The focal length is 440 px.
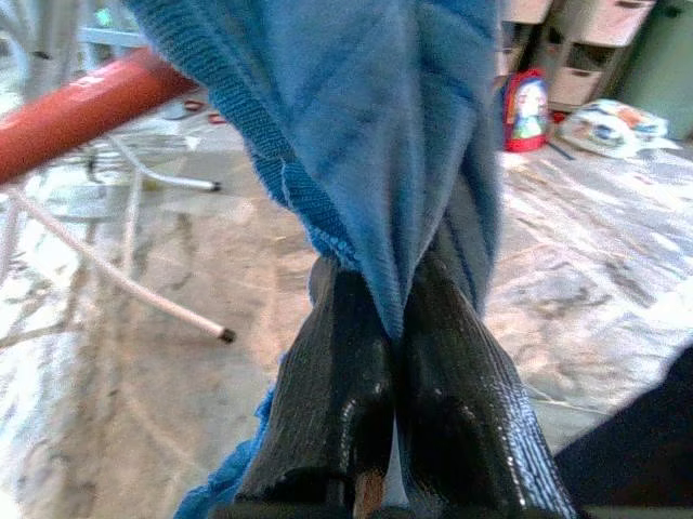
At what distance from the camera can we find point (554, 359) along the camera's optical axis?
1030 mm

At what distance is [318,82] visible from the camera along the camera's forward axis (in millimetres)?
64

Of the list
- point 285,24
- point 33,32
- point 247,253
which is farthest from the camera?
point 247,253

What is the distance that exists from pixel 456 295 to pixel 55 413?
96.9 cm

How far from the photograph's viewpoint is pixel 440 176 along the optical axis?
74mm

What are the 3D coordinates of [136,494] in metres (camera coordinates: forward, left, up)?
(0.737, 0.347, -0.400)

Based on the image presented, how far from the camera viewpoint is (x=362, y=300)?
0.066 metres

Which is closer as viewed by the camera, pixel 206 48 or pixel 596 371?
pixel 206 48

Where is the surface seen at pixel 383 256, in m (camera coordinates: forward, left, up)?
(0.066, -0.006, 0.000)

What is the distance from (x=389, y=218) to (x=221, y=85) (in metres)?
0.032

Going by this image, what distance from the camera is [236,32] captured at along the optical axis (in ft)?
0.206

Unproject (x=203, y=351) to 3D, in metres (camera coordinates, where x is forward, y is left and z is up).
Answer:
(0.931, 0.299, -0.204)

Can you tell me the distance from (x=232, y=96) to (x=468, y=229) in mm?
55

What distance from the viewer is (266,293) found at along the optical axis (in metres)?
1.067

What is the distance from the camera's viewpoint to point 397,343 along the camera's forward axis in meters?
0.064

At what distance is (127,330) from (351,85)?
101.7 centimetres

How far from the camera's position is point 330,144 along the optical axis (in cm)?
6.5

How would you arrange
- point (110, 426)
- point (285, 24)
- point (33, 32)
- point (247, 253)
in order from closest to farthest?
point (285, 24), point (33, 32), point (110, 426), point (247, 253)

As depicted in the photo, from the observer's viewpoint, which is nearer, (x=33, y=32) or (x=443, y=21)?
(x=443, y=21)

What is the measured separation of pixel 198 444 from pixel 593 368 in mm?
876

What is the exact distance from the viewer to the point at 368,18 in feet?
0.210

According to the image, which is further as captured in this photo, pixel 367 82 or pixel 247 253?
pixel 247 253

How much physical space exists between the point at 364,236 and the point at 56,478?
2.990 ft
